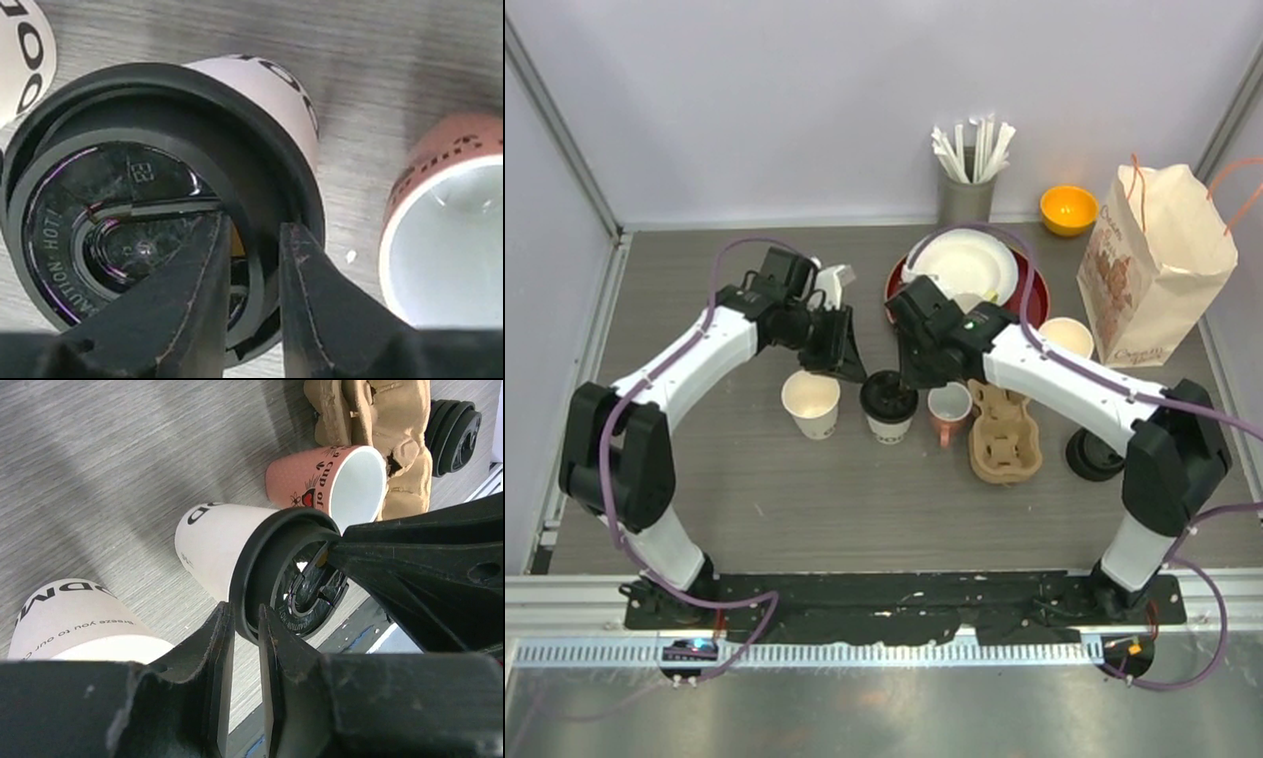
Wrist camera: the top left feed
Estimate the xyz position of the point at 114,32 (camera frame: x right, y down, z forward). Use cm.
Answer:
(-5.9, -6.7, 26.9)

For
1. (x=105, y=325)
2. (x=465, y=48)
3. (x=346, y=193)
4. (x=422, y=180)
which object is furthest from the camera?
(x=346, y=193)

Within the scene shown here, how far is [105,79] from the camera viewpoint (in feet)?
0.496

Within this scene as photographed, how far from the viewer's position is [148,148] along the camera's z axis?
0.474 ft

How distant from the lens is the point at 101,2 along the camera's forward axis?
0.265 meters

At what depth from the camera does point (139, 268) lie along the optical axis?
0.160 metres

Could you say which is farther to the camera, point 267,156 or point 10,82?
point 10,82

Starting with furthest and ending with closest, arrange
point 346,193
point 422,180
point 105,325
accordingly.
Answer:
point 346,193 > point 422,180 > point 105,325

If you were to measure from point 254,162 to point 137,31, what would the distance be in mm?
141

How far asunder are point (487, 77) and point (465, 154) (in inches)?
3.34

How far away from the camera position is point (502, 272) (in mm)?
214

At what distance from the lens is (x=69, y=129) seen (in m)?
0.148

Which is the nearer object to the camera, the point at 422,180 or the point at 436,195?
the point at 422,180

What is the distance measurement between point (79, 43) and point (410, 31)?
142mm

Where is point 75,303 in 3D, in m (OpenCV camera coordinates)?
(-0.045, 0.029, 0.164)

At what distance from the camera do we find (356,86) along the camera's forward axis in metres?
0.254

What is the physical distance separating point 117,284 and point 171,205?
0.030 m

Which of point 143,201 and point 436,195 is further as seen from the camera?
point 436,195

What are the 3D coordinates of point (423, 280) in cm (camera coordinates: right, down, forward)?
(5.6, 3.0, 20.4)

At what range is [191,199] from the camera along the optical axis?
0.146 metres

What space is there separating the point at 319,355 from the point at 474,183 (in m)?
0.199

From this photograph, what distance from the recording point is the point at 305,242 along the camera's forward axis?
0.411 ft

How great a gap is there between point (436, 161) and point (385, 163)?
0.284 feet
